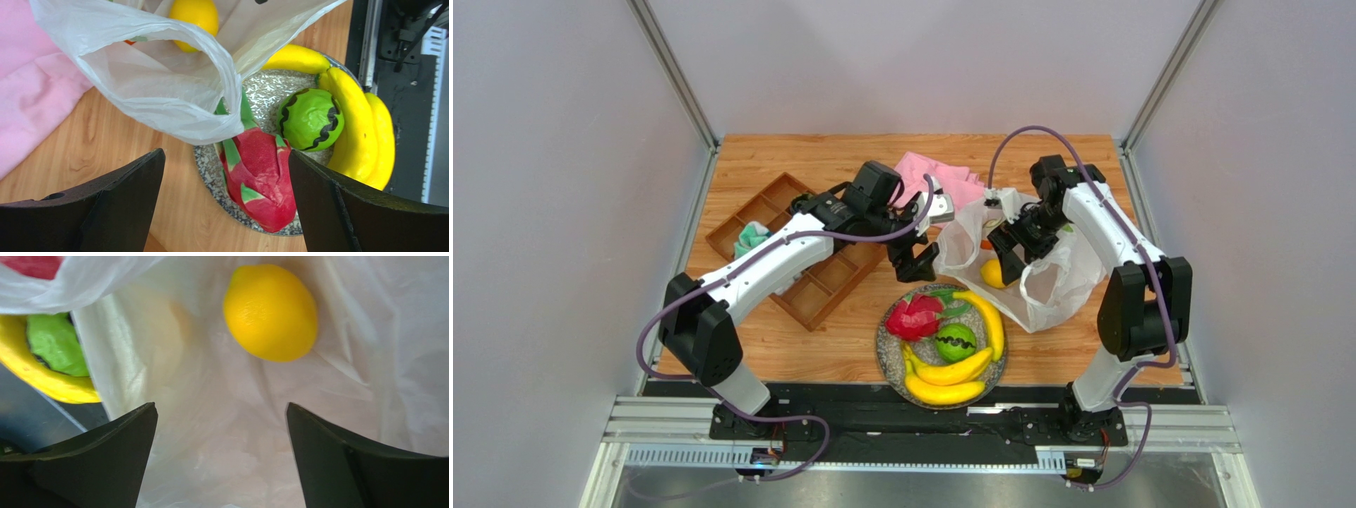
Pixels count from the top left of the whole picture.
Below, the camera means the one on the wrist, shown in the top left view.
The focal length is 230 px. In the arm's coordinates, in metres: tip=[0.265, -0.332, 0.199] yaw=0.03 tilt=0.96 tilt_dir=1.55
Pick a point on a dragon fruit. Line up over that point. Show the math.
Dragon fruit: at (261, 178)
Going straight down, the gripper lands at: (219, 152)
Error right in the picture: about 0.043 m
Error up in the picture: about -0.026 m
Picture right, in the arm's axes = (cos(yaw), sin(yaw)) = (cos(0.03), sin(0.03)) = (1.000, 0.030)
Picture up, in the arm's axes = (-sin(yaw), cos(yaw)) = (-0.030, 1.000)
Move = error right * picture right + error up * picture up = 0.043 * (1.000, 0.030) + (-0.026) * (-0.030, 1.000) = (0.044, -0.025) m
Target = tip + move = (0.265, -0.332) + (0.044, -0.025) = (0.309, -0.357) m
Length of the move = sqrt(0.044^2 + (-0.025)^2) = 0.051 m
Lined up before the move (within 0.02 m)? 0.051 >= 0.02, so no
